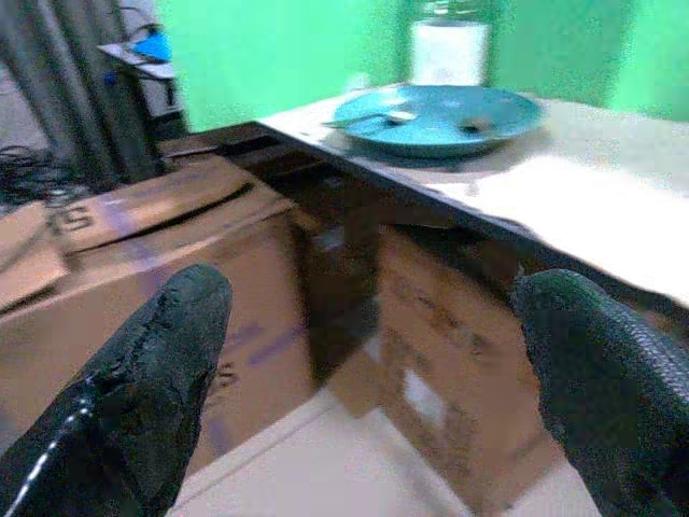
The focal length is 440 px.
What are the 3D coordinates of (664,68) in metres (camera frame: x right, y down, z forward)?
(0.361, -0.210, 0.484)

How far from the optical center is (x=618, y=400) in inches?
2.57

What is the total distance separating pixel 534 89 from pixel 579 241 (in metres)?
0.41

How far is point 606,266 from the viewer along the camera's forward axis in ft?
0.86

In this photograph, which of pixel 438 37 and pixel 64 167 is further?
pixel 64 167

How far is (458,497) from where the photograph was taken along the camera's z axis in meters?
0.78

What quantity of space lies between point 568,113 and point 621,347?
54.7 cm

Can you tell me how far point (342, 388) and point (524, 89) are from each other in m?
0.70

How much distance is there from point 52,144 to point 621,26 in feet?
4.43

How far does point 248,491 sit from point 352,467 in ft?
0.65

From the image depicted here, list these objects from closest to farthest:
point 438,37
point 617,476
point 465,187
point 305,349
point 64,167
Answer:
point 617,476
point 465,187
point 438,37
point 305,349
point 64,167

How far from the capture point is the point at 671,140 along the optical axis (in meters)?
0.43

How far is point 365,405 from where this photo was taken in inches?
36.83

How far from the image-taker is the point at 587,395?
2.86 inches

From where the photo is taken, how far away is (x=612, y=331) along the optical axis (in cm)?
6.9

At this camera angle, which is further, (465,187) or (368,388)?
(368,388)

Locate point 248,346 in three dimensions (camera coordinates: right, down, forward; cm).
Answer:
(-17.0, 16.2, 78.0)

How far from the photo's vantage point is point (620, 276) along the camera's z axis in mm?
253

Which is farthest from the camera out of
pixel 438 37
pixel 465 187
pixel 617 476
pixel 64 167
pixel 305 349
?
pixel 64 167

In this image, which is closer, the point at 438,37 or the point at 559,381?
the point at 559,381

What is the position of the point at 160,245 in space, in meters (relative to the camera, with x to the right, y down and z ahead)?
(-0.276, -0.016, 0.659)

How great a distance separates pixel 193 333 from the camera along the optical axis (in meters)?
0.08

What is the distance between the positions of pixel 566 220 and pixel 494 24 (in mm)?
432
